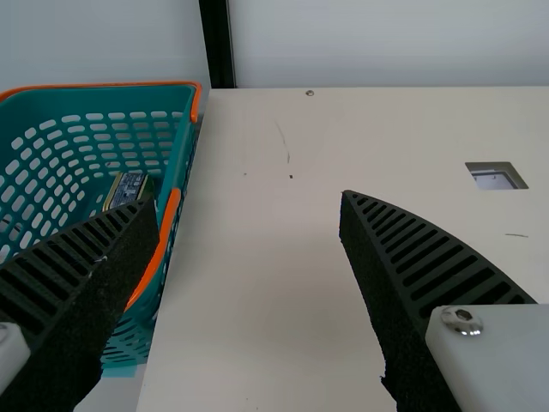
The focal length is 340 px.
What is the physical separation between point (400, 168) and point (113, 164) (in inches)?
18.82

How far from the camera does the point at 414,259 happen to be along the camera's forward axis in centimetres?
9.3

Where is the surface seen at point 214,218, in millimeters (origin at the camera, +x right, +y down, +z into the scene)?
(-70, 21, 388)

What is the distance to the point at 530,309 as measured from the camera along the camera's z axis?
69 millimetres

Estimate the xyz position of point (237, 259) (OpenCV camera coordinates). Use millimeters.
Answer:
(-39, 62, 350)

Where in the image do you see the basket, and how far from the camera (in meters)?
(44, 104), 0.494 meters

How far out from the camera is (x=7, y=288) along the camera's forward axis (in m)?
0.079

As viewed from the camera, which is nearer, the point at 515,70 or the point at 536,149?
the point at 536,149

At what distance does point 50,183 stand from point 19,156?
6.2 centimetres

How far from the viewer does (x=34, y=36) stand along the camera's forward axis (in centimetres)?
57.7

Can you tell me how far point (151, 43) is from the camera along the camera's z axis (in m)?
0.588

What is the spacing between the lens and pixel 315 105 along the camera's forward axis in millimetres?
551

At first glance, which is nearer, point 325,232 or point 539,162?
point 325,232

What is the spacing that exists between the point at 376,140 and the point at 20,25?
622 millimetres

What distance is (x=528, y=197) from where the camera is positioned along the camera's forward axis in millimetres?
404

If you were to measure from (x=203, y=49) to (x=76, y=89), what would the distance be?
0.725 ft

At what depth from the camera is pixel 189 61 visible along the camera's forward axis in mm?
611
